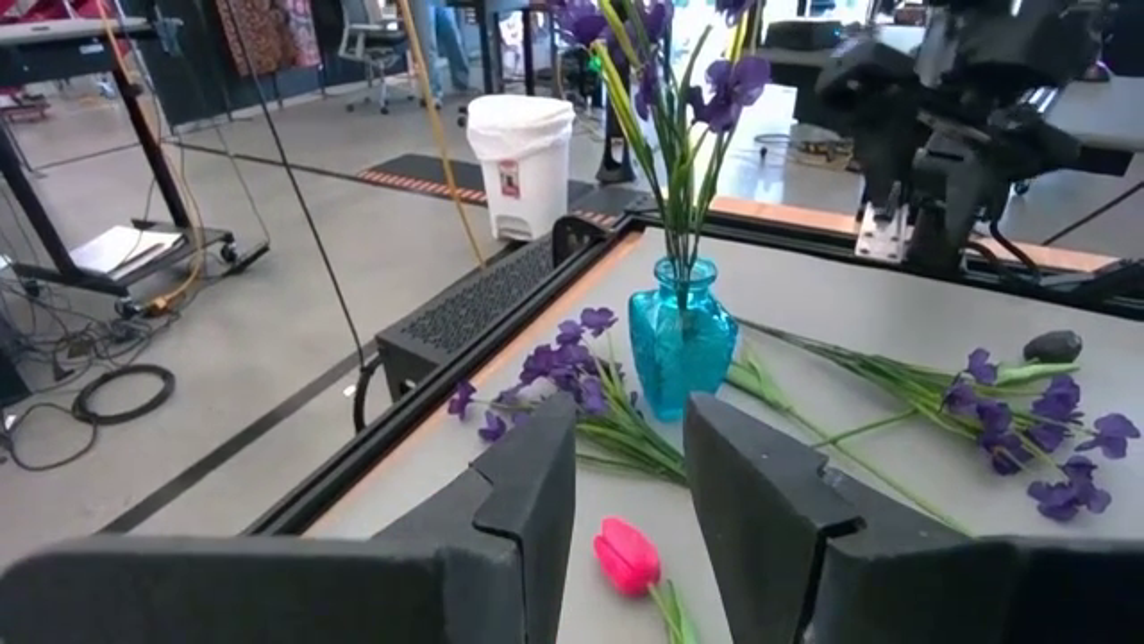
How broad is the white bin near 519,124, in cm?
37.8 centimeters

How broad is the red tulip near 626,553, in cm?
4.1 centimeters

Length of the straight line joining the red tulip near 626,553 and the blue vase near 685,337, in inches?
6.2 inches

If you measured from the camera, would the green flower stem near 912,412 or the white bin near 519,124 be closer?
The green flower stem

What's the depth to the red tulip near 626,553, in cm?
33.7 centimeters

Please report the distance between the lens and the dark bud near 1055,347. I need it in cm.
50.1 centimeters

